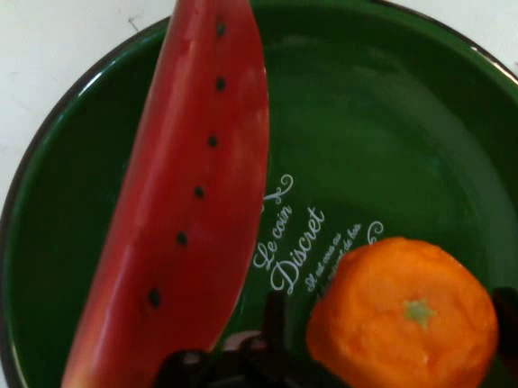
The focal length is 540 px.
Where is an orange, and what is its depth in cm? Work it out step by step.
Location: (403, 324)
Edges: (332, 281), (487, 370)
Apparent span = √((487 - 332)² + (370 - 281)²) = 179 px
Physical span ≈ 5.7 cm
Distance from the camera = focal length × physical span / apparent span = 540 × 5.7 / 179 = 17.2 cm
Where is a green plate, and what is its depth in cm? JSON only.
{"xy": [407, 135], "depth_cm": 24.1}
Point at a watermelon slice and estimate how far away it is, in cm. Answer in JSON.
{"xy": [178, 247], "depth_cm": 17.2}
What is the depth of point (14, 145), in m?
0.246
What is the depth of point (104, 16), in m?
0.267
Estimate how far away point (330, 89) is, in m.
0.247
